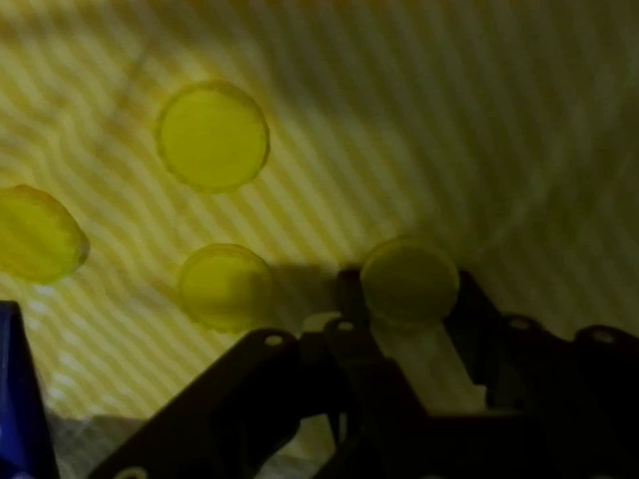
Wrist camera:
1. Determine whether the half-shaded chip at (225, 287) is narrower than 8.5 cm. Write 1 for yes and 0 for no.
1
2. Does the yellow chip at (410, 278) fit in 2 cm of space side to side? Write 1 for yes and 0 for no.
0
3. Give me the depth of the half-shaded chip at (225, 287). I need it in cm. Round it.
Around 16 cm.
